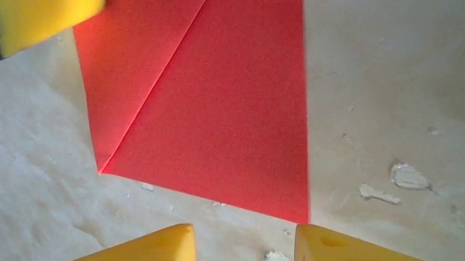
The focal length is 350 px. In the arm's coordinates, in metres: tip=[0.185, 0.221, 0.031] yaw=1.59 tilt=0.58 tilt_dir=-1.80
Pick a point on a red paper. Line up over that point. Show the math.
Red paper: pixel (211, 127)
Where the gripper would land: (282, 201)
Error right in the image: about -0.027 m
Error up in the image: about 0.020 m
Image right, in the arm's axes = (cos(yaw), sin(yaw)) = (cos(1.59), sin(1.59)) = (-0.019, 1.000)
Image up, in the arm's axes = (-sin(yaw), cos(yaw)) = (-1.000, -0.019)
Move = error right * image right + error up * image up = -0.027 * (-0.019, 1.000) + 0.020 * (-1.000, -0.019) = (-0.019, -0.027) m
New position = tip + move = (0.185, 0.221) + (-0.019, -0.027) = (0.166, 0.194) m
Length of the move = sqrt((-0.019)^2 + (-0.027)^2) = 0.033 m
Lined up before the move (within 0.02 m)? 0.033 >= 0.02, so no
